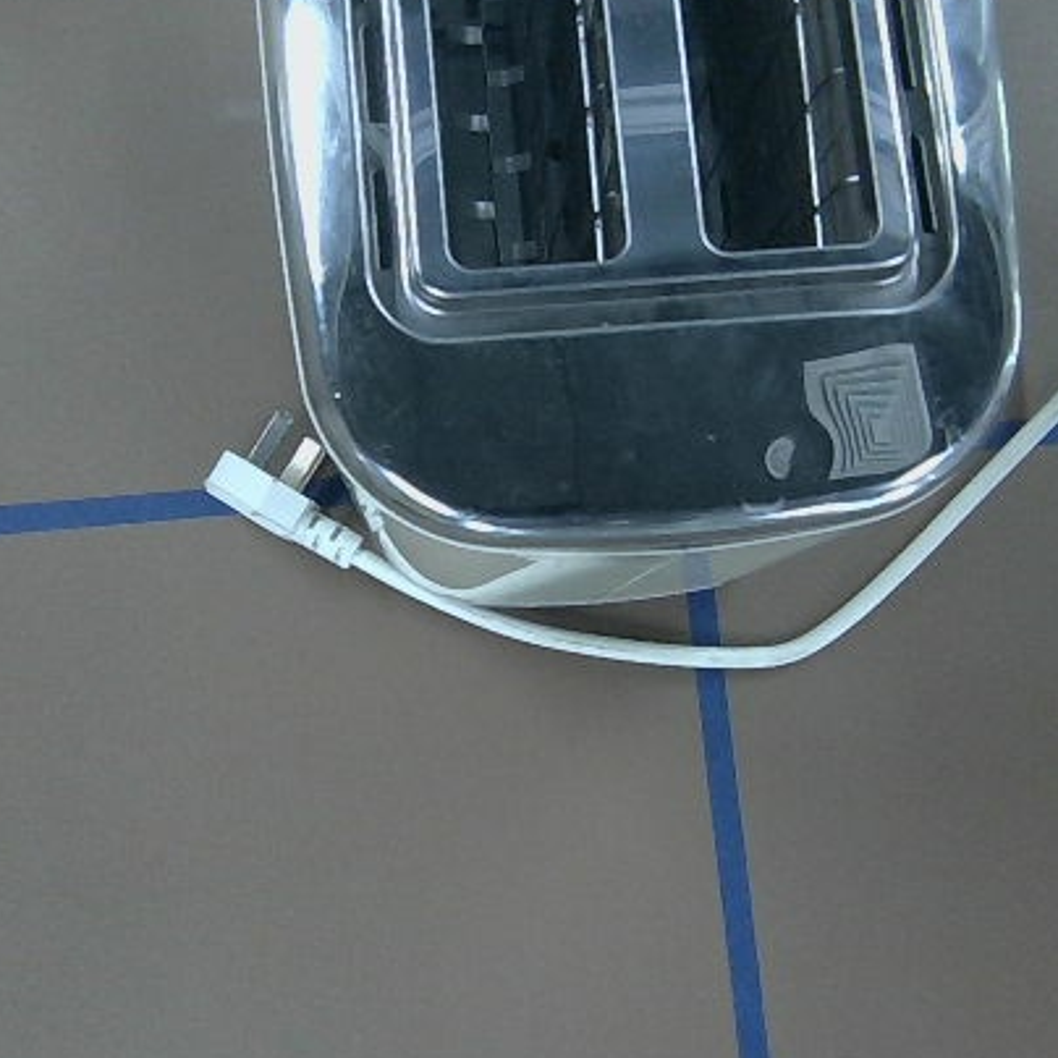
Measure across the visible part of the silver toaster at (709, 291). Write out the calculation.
Actual span ≈ 15.3 cm
Edges: (286, 291), (1020, 291)
Apparent span = 1020 − 286 = 734 px
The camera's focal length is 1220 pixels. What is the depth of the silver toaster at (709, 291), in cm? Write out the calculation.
Distance = focal length × actual span ÷ apparent span = 1220 × 15.3 ÷ 734 = 25.4 cm
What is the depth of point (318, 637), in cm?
42.3
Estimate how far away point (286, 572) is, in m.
0.425
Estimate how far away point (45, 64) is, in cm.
44.5
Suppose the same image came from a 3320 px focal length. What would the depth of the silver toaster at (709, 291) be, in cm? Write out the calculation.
Distance = focal length × actual span ÷ apparent span = 3320 × 15.3 ÷ 734 = 69.2 cm
